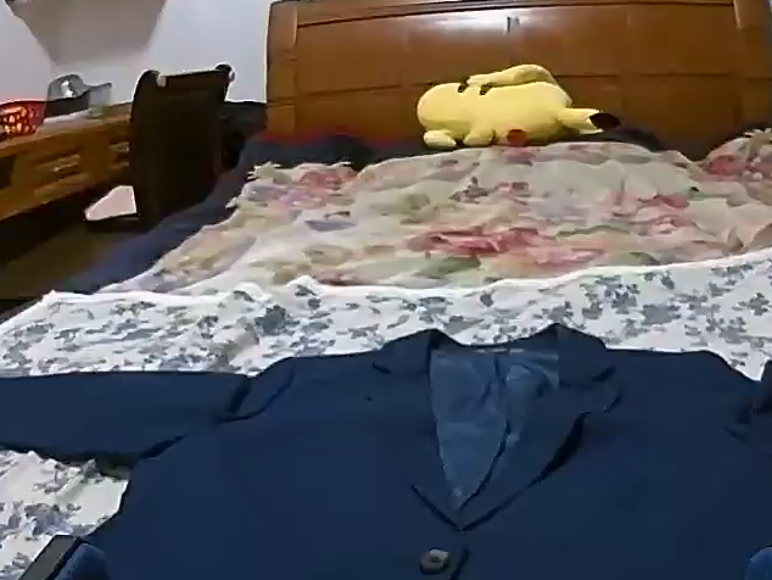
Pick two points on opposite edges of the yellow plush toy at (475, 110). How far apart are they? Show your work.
Real size ≈ 37.8 cm
Endpoints: (418, 119), (569, 98)
Apparent size = √((569 - 418)² + (119 - 98)²) = 152 px
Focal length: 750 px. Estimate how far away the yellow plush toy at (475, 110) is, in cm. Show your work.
Distance from the camera = focal length × real size / apparent size = 750 × 37.8 / 152 = 186.5 cm
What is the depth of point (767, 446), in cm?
47.7
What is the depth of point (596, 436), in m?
0.547
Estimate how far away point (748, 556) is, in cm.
38.7
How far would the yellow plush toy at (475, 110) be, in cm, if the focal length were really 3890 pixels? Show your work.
Distance from the camera = focal length × real size / apparent size = 3890 × 37.8 / 152 = 967.4 cm
